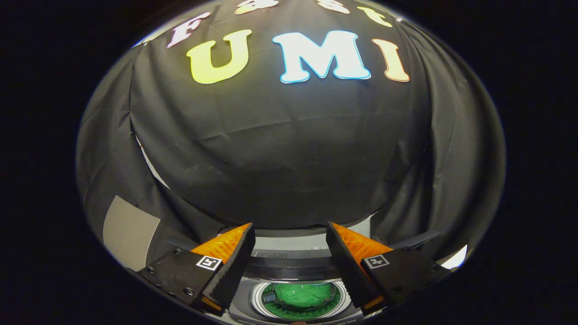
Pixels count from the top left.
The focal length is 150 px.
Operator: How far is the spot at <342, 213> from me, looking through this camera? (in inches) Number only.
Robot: 36.7
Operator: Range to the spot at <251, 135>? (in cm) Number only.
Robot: 60.7
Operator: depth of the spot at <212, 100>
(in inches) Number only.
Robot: 20.0
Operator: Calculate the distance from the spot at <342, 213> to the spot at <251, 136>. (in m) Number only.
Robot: 0.794
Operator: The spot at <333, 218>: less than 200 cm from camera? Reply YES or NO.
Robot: YES
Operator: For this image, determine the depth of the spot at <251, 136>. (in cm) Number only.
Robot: 60.8
